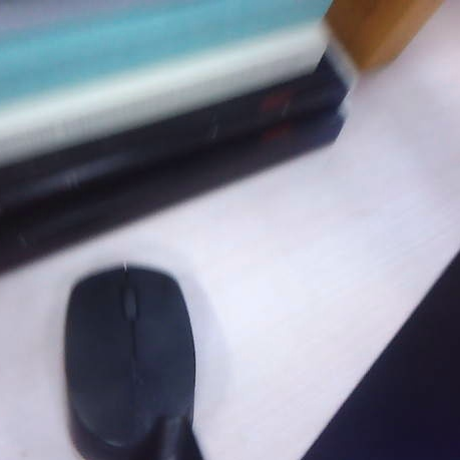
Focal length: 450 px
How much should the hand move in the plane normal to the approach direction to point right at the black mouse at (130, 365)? left 30mm, down 67mm
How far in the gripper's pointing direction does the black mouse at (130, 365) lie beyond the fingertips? approximately 86mm
